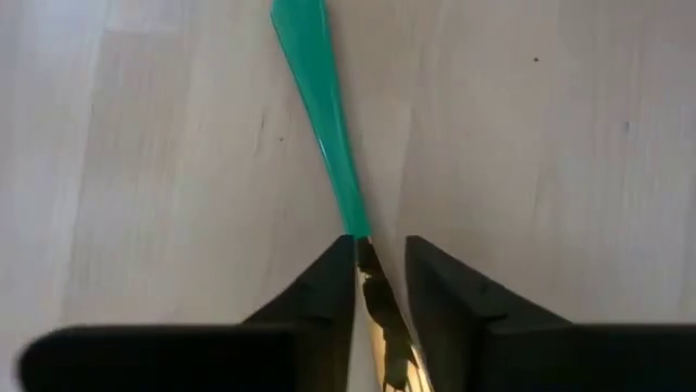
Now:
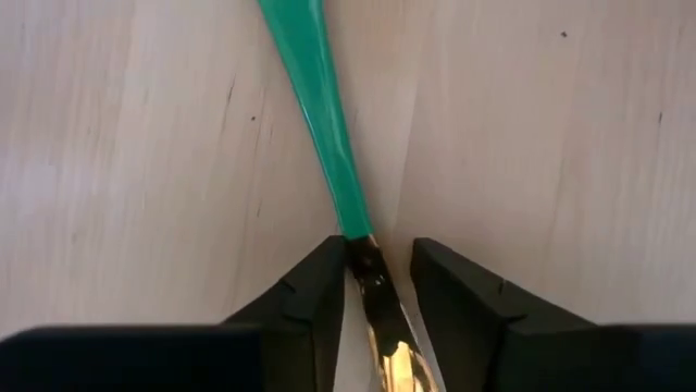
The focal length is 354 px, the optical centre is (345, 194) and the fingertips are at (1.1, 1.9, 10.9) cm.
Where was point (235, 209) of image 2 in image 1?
[267, 212]
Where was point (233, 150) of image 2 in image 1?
[266, 165]
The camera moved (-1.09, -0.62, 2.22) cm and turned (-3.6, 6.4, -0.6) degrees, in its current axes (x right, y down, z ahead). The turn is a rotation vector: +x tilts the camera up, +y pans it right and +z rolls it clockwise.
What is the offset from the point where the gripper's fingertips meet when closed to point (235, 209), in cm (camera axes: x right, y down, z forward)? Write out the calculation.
Match in image 1: (267, 212)
Lens distortion: small
With the camera's turn undone = (267, 212) rotated by (3.6, -6.4, 0.6) degrees = (224, 189)
Parallax in y = 189 - 209 = -20 px
Pixels from centre = 189 - 194 = -5 px
Depth = (focal length * move down - pixels from centre * move ahead) / parallax = (354 * (-0.62) - (-5) * 2.22) / (-20) = (-219.48 - (-11.1)) / (-20) = -208.38 / (-20) = 10.4 cm
Right of the camera = (x - centre x) * depth / focal length = (235 - 345) * 10.4 / 354 = -3.2 cm
Down from the camera = (y - centre y) * depth / focal length = (209 - 194) * 10.4 / 354 = 0.4 cm
Offset = (right, down, depth) - fingertips = (-3.2, 0.4, 10.4) - (1.1, 1.9, 10.9) = (-4.3, -1.5, -0.5) cm
Between the fingers? maybe
